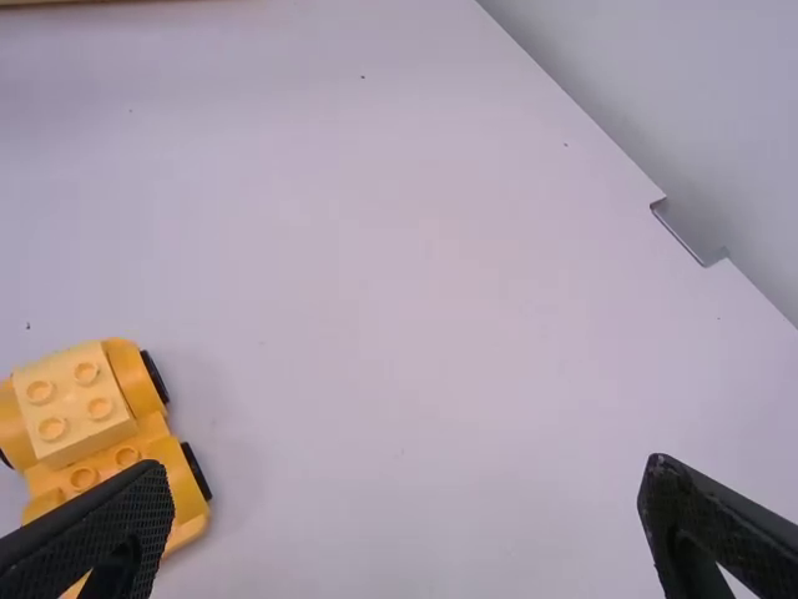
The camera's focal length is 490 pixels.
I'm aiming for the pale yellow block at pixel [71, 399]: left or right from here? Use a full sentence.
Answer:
In the photo, the pale yellow block at pixel [71, 399] is found to the left of the gripper.
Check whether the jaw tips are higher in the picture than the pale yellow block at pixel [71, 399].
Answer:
No.
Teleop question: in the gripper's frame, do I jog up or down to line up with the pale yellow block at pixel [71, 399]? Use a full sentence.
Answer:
In the end effector's frame, pointing straight at the pale yellow block at pixel [71, 399] requires the gripper to move down.
